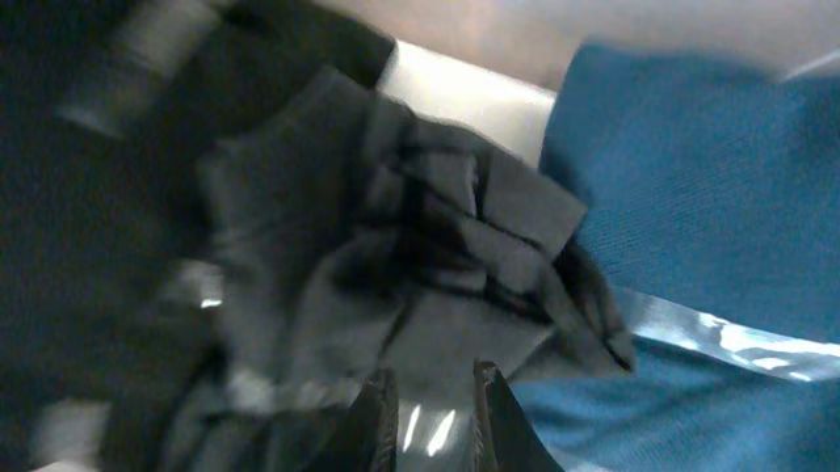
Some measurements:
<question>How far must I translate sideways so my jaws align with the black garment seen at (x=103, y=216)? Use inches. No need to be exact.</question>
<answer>3 in to the left</answer>
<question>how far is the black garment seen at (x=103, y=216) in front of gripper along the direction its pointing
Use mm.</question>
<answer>~30 mm</answer>
